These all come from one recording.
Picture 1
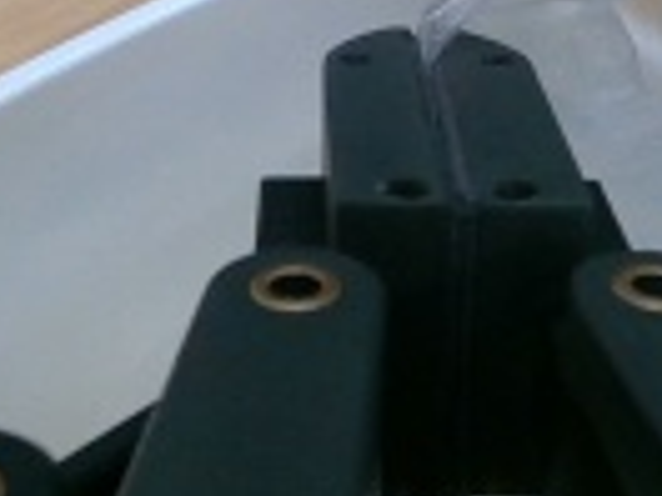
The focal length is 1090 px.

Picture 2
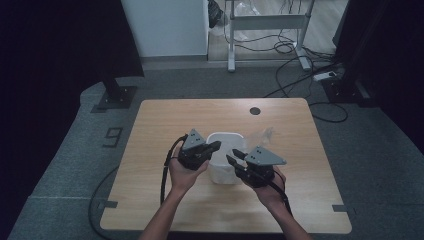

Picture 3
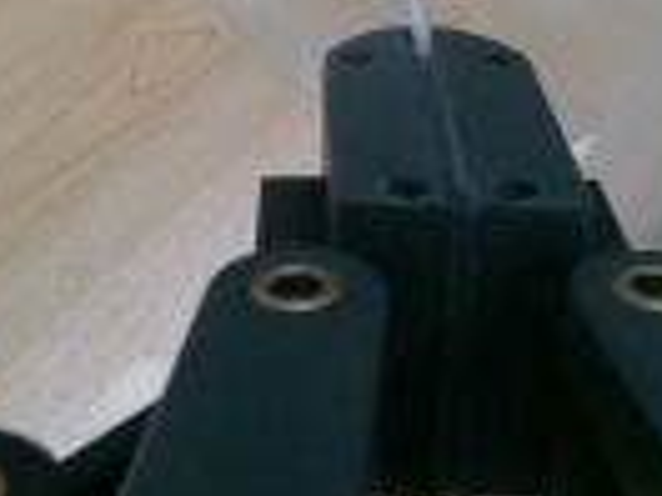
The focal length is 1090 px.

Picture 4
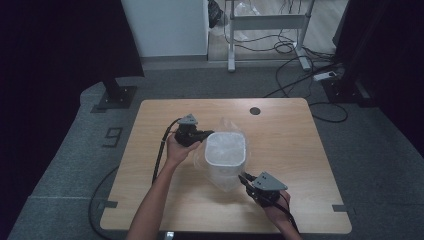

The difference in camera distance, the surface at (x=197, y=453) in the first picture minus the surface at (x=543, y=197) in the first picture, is -0.9in.
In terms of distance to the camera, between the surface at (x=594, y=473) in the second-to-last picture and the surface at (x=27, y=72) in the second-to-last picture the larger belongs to the surface at (x=27, y=72) in the second-to-last picture.
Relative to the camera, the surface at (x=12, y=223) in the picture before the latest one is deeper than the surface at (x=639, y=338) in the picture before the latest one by 6.5in.
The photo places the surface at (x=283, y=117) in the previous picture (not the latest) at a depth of 10.7in.
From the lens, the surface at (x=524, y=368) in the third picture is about 3.6in away.
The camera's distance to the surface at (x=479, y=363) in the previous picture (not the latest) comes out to 3.6in.
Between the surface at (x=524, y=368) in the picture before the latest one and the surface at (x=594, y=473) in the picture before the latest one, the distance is 0.5in.
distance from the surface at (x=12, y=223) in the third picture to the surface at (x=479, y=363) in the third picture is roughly 6.7in
